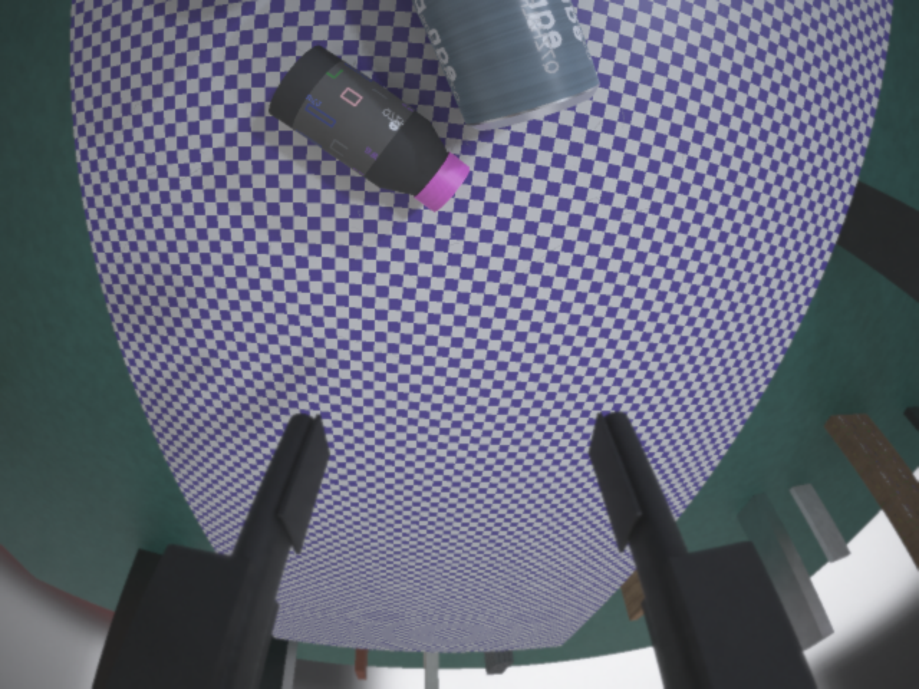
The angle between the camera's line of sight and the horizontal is 56°.
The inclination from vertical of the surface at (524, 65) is 84°.
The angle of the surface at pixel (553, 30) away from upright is 66°.
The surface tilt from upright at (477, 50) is 57°.
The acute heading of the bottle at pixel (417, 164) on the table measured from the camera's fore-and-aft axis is 47°.
